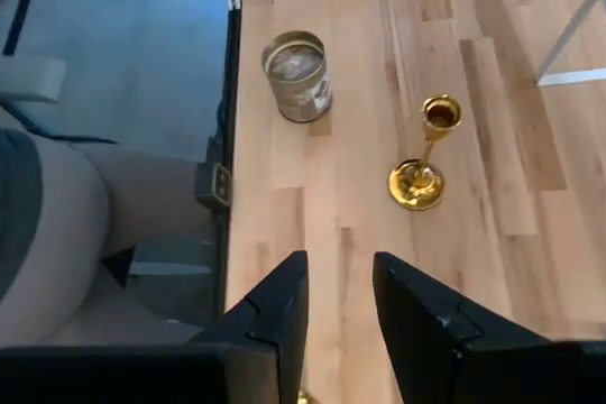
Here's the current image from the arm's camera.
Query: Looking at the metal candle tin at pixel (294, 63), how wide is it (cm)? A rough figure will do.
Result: The physical width of the metal candle tin at pixel (294, 63) comes out to 7 cm.
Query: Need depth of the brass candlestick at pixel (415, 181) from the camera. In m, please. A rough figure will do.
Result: Relative to the camera, the brass candlestick at pixel (415, 181) sits at a depth of 0.43 m.
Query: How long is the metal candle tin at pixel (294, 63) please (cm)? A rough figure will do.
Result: In the real world, the longest dimension of the metal candle tin at pixel (294, 63) is about 11 cm.
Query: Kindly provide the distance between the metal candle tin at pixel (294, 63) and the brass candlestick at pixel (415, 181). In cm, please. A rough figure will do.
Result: A straight line from the metal candle tin at pixel (294, 63) to the brass candlestick at pixel (415, 181) would be 20 cm long.
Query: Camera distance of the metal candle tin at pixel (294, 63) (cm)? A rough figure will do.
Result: In camera coordinates, the metal candle tin at pixel (294, 63) has a depth of 44 cm.
